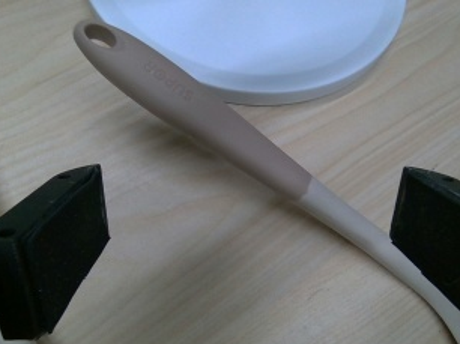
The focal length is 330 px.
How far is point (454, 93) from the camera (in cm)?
20.3
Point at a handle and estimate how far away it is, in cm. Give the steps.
Pixel: (137, 69)
Endpoints: (177, 126), (205, 89)
Apparent span = sqrt((205 - 177)^2 + (126 - 89)^2) = 46 px
True span ≈ 1.9 cm
Distance from the camera = focal length * true span / apparent span = 330 * 1.9 / 46 = 13.6 cm
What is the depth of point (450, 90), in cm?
20.4
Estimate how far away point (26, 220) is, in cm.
6.7
